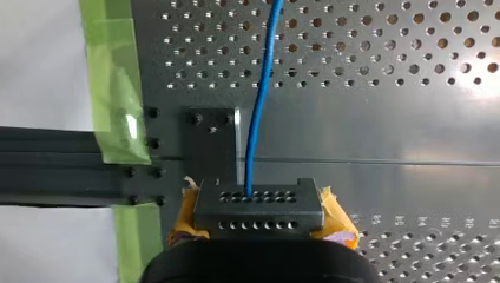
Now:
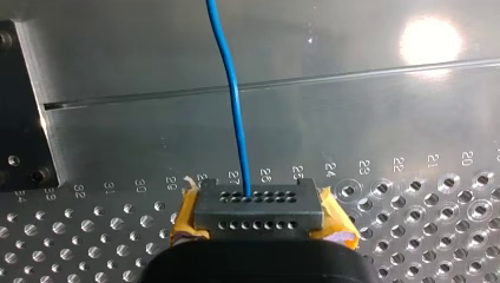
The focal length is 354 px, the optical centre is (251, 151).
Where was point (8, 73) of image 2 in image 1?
[223, 138]
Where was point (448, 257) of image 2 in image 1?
out of view
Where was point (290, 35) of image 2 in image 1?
[408, 134]
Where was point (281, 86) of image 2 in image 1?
[396, 164]
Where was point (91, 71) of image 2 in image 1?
[274, 142]
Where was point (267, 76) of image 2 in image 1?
[388, 157]
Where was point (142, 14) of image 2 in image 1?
[313, 112]
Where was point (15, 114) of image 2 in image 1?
[222, 162]
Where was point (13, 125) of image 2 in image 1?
[218, 169]
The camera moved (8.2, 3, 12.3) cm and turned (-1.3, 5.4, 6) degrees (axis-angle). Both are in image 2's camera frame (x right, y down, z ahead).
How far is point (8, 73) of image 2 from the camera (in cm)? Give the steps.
Same point in image 1: (223, 138)
Lens distortion: small
Without the rotation = (223, 138) rotated by (1.3, -5.4, -6) degrees = (187, 135)
Shift in x = 187 - 8 = 179 px
Pixels from centre = 187 - 251 = -64 px
Depth = (focal length * move right - pixels from centre * move ahead) / shift = (354 * 8.2 - (-64) * 12.3) / 179 = (2902.8 - (-787.2)) / 179 = 3690 / 179 = 20.6 cm
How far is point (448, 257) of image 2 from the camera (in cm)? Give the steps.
Same point in image 1: out of view, so can't triangulate
Depth: about 23.2 cm
